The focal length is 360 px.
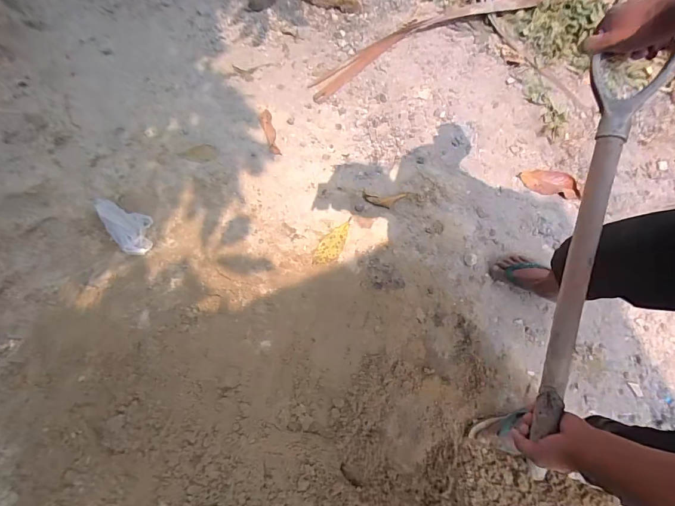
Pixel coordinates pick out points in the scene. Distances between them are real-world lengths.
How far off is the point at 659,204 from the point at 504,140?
22.20 inches

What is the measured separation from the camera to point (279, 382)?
3.299 ft

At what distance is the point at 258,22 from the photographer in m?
1.54

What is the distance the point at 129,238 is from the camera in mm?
1108

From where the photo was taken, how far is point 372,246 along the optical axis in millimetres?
1210

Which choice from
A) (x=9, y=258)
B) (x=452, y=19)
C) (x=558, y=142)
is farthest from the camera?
(x=452, y=19)

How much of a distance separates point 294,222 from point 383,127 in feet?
1.67

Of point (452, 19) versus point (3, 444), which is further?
point (452, 19)

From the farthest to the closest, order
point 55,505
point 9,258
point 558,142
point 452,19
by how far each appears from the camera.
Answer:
point 452,19
point 558,142
point 9,258
point 55,505

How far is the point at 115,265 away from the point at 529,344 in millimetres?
1262

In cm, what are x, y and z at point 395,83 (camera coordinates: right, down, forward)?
(22.6, -65.6, 140.2)

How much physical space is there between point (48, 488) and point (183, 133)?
1.11m

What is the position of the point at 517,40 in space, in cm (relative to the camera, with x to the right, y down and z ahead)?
(73.1, -86.3, 147.6)

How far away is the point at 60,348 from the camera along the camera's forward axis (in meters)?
0.91

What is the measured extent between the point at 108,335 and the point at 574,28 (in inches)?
78.64

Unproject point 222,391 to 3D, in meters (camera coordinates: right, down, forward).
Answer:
(-0.305, 0.367, 0.962)

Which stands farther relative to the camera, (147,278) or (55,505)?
(147,278)

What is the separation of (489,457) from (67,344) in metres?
0.99

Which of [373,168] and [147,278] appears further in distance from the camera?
[373,168]

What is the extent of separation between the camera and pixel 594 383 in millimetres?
1059

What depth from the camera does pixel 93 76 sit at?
149.7cm

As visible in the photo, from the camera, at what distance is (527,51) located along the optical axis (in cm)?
145.6

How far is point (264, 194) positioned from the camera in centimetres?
126.5
